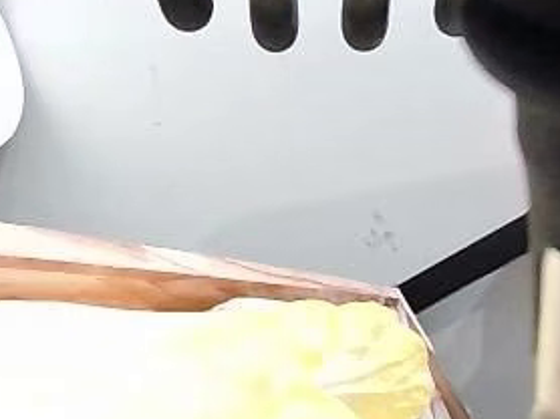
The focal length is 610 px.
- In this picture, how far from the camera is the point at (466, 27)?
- Somewhere near 6.8 centimeters.
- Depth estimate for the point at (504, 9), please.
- That's 6.2 centimeters.
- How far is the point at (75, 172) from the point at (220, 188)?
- The distance is about 23.7 centimeters.
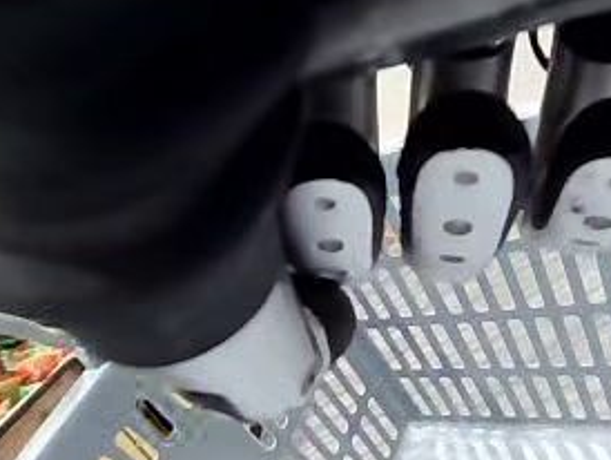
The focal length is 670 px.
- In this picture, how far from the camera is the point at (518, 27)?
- Somewhere near 6.2 centimeters.
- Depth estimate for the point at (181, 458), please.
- That's 26.2 centimeters.
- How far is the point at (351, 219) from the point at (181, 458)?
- The distance is about 20.1 centimeters.
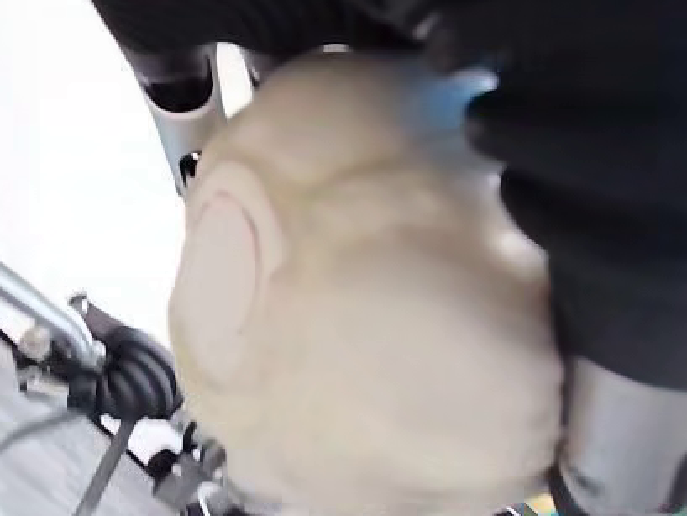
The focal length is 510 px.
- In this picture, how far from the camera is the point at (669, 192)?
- Somewhere near 5.1 centimeters.
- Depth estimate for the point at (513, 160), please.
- That's 6.2 centimeters.
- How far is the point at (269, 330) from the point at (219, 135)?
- The distance is about 3.7 centimeters.
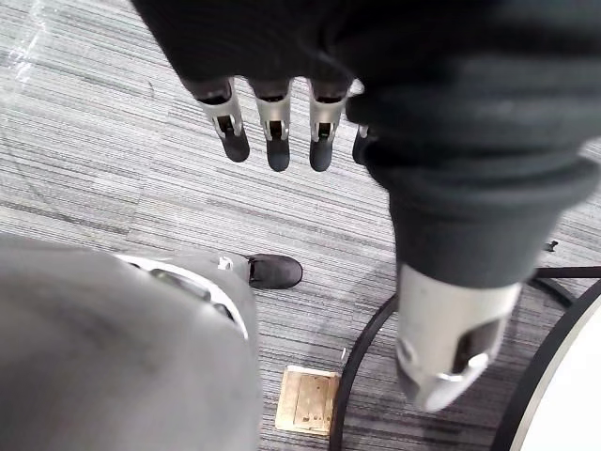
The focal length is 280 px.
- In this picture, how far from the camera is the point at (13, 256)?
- Somewhere near 9.3 centimeters.
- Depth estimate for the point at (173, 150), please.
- That's 59.2 centimeters.
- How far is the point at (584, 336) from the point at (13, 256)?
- The distance is about 42.0 centimeters.
